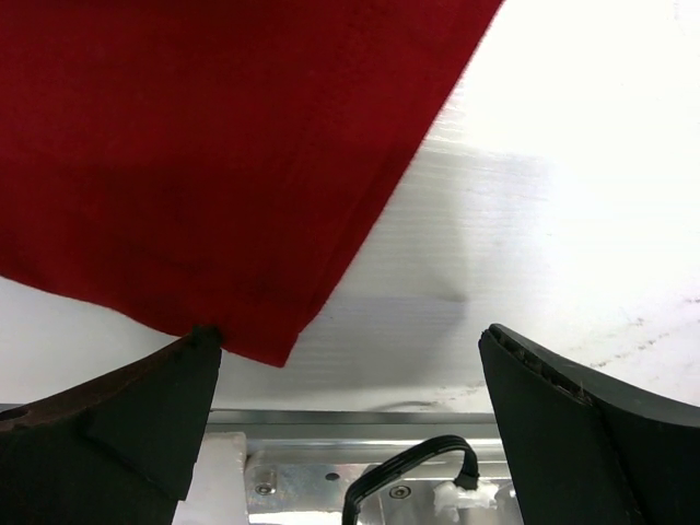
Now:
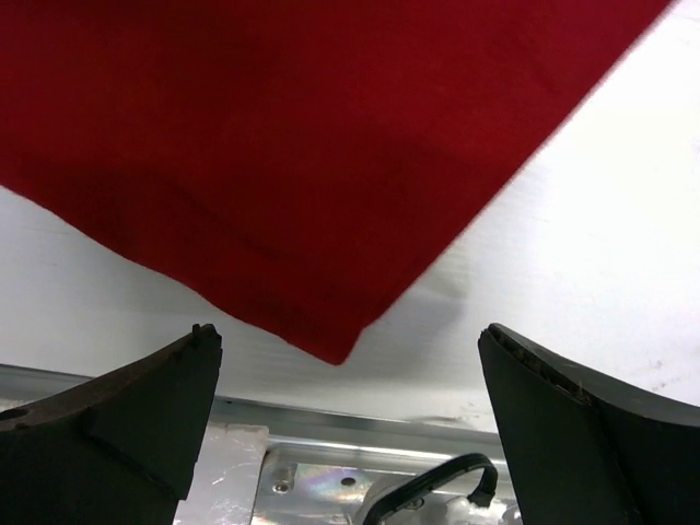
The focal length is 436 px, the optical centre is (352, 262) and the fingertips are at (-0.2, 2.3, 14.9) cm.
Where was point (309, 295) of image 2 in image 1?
[237, 303]
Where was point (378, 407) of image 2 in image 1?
[358, 400]
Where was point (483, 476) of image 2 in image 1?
[465, 459]
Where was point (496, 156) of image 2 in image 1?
[387, 134]
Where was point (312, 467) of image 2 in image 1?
[294, 467]
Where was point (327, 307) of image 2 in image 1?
[259, 313]
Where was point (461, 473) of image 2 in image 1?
[432, 455]
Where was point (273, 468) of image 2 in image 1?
[256, 471]
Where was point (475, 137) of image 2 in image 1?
[360, 117]
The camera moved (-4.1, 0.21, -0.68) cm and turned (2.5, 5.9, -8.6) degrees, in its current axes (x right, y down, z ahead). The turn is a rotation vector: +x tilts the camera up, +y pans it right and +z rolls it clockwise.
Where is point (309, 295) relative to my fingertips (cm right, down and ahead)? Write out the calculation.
Match in image 1: (237, 303)
Lens distortion: small
With the camera's turn undone = (237, 303) rotated by (-2.5, -5.9, 8.6) degrees = (180, 302)
Disparity in x = 180 - 309 = -129 px
Pixels from centre = 180 - 352 = -172 px
Depth = (focal length * move right - pixels from centre * move ahead) / disparity = (436 * (-4.1) - (-172) * (-0.68)) / (-129) = (-1787.6 - 116.96) / (-129) = -1904.56 / (-129) = 14.8 cm
Right of the camera = (x - centre x) * depth / focal length = (309 - 352) * 14.8 / 436 = -1.5 cm
Down from the camera = (y - centre y) * depth / focal length = (295 - 262) * 14.8 / 436 = 1.1 cm
Offset = (right, down, depth) - fingertips = (-1.5, 1.1, 14.8) - (-0.2, 2.3, 14.9) = (-1.3, -1.2, -0.1) cm
Between the fingers? maybe
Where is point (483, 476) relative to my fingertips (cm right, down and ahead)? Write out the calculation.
Match in image 1: (465, 459)
Lens distortion: small
With the camera's turn undone = (465, 459) rotated by (-2.5, -5.9, 8.6) degrees = (388, 490)
Disparity in x = 388 - 483 = -95 px
Pixels from centre = 388 - 352 = 36 px
Depth = (focal length * move right - pixels from centre * move ahead) / disparity = (436 * (-4.1) - 36 * (-0.68)) / (-95) = (-1787.6 - (-24.48)) / (-95) = -1763.12 / (-95) = 18.6 cm
Right of the camera ≈ 5.7 cm
Down from the camera ≈ 9.3 cm
Offset = (right, down, depth) - fingertips = (5.7, 9.3, 18.6) - (-0.2, 2.3, 14.9) = (5.9, 7.0, 3.7) cm
Between the fingers? no
